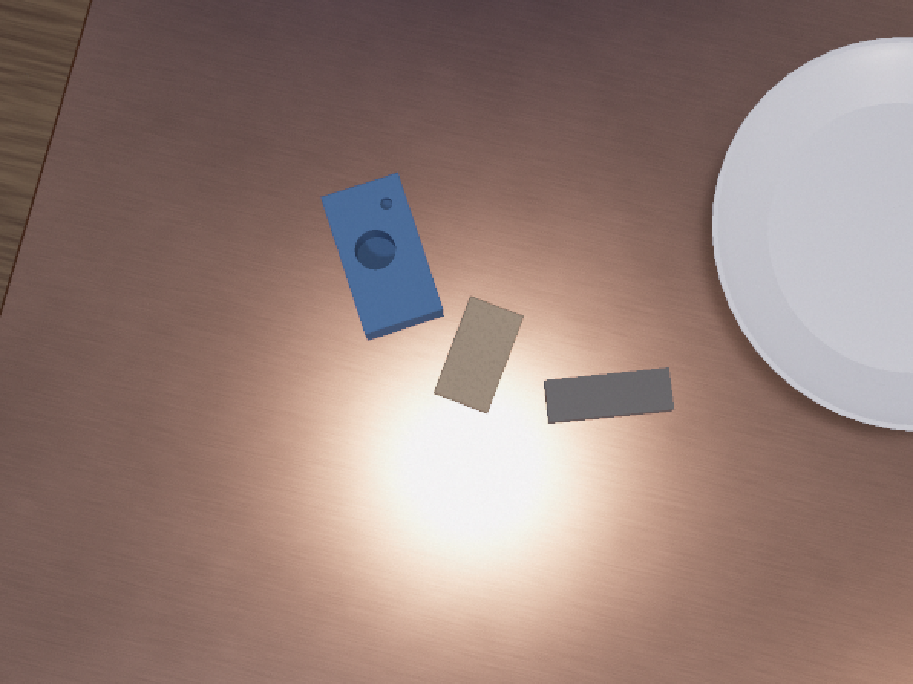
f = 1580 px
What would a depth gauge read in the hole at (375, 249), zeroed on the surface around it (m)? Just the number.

0.019

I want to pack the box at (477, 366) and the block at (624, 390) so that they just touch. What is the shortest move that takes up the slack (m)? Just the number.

0.021

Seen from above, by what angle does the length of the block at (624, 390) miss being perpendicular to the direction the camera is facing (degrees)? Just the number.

6

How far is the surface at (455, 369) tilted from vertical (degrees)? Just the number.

90

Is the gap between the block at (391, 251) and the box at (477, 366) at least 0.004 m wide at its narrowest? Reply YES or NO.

YES.

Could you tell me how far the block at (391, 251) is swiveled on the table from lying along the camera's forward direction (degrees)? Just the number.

16

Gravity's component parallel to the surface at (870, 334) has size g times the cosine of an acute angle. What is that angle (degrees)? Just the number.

90

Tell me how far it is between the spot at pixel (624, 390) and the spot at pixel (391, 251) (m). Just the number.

0.137

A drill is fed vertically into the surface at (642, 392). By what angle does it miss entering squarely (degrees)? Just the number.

0

